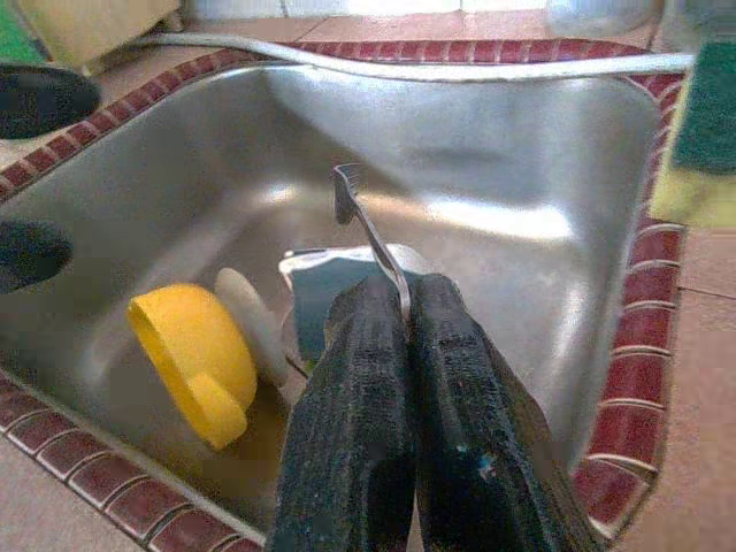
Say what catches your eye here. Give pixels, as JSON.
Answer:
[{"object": "fork", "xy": [368, 225]}]

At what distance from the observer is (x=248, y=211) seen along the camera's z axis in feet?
1.577

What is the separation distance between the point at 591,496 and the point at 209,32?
0.506 m

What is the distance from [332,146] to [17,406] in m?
0.321

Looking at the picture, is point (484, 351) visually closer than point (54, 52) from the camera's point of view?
Yes

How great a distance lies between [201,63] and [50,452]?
14.39 inches

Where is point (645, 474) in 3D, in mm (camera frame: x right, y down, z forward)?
(68, 50, 113)

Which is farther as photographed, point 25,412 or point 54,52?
point 54,52

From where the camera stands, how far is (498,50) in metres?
0.312

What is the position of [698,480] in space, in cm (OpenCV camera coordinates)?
(7.8, 5.0, 11.0)

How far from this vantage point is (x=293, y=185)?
475mm

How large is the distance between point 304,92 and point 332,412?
0.388m

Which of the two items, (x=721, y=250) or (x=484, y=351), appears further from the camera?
(x=721, y=250)

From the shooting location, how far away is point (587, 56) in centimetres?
28.1

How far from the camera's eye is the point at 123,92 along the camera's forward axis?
392mm

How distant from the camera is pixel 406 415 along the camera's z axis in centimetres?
6.1

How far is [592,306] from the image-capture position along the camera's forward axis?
302mm

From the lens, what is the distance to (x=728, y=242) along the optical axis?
155 millimetres
